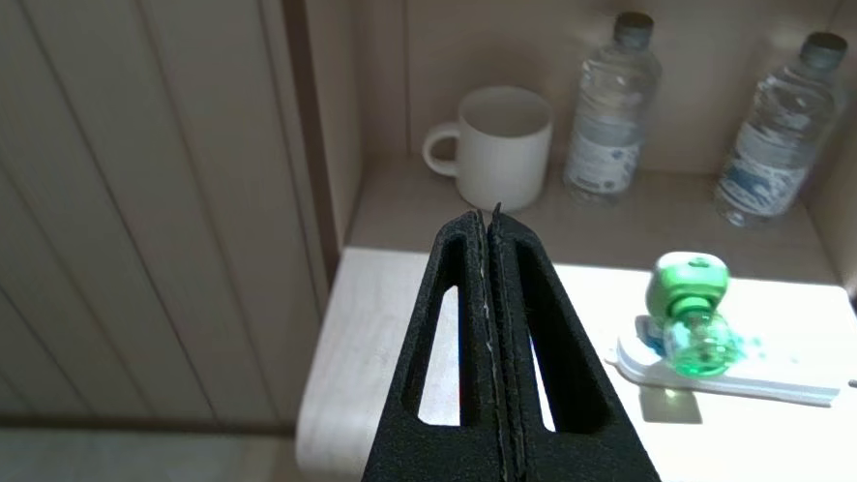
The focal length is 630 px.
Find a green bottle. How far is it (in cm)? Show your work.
Location: (688, 285)
Edge pixels: (681, 252), (700, 376)
Apparent size = √((700 - 681)² + (376 - 252)²) = 125 px
Physical size ≈ 8.7 cm
Depth = focal length × physical size / apparent size = 630 × 8.7 / 125 = 43.8 cm
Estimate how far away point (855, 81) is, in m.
0.563
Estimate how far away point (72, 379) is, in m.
1.144
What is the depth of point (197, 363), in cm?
107.7
